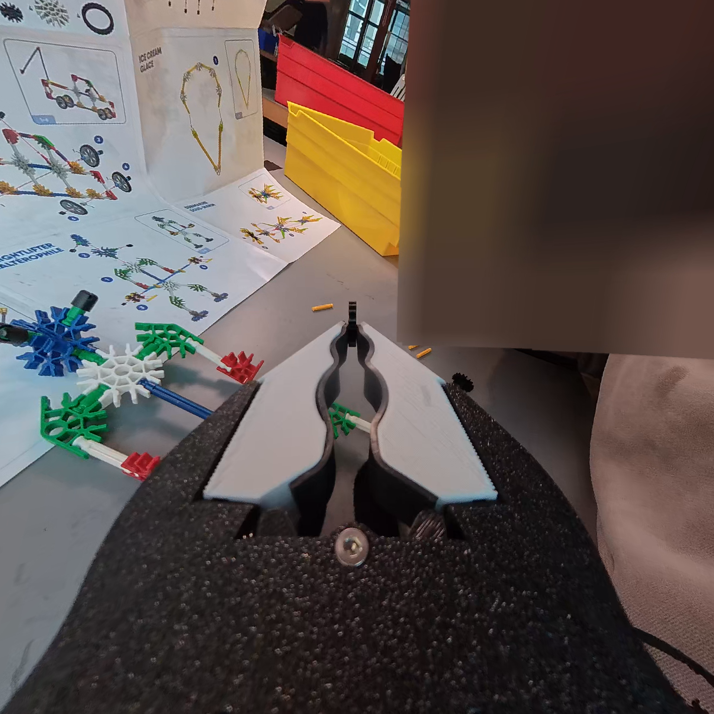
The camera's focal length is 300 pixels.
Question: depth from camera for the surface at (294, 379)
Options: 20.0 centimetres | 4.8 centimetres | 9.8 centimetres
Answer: 9.8 centimetres

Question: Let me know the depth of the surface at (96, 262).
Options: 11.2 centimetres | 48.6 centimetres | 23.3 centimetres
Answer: 23.3 centimetres

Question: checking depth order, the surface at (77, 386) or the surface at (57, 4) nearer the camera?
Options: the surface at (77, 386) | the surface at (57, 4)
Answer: the surface at (77, 386)

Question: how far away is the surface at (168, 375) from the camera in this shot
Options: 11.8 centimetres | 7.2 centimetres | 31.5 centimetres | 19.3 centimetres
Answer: 19.3 centimetres

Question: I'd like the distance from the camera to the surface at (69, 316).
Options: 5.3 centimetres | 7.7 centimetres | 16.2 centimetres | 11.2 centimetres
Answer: 16.2 centimetres

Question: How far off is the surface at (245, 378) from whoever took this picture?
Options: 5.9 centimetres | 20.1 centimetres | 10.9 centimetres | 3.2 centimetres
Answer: 20.1 centimetres

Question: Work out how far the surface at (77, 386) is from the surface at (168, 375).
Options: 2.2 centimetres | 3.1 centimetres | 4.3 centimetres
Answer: 4.3 centimetres

